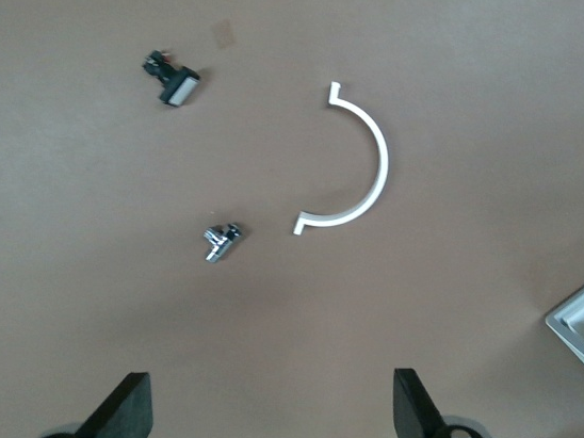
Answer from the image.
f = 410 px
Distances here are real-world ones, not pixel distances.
Estimate the distance that separates the spot at pixel (20, 353) and the spot at pixel (572, 411). Roughly is fine.
82 cm
Estimate the distance that separates the spot at pixel (259, 2) and the spot at pixel (331, 193). Roughly is fine.
25 cm
Estimate the distance that separates the spot at pixel (28, 147) and the spot at pixel (569, 119). Roughly is fine.
69 cm
